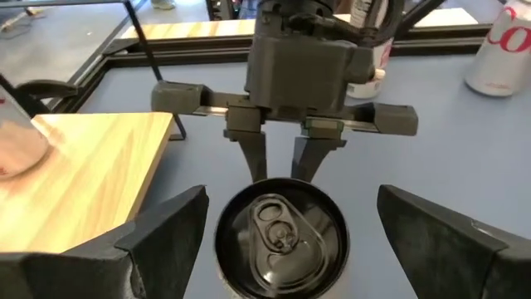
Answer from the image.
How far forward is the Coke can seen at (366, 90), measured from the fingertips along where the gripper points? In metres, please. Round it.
0.30 m forward.
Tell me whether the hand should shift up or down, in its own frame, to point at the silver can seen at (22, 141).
Shift down.
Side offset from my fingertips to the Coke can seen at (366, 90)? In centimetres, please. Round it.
Approximately 13 cm right.
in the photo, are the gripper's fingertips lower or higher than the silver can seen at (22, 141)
The gripper's fingertips are lower in the photo.
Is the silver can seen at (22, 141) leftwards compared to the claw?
Yes.
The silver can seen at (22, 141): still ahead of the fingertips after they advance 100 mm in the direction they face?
Yes.
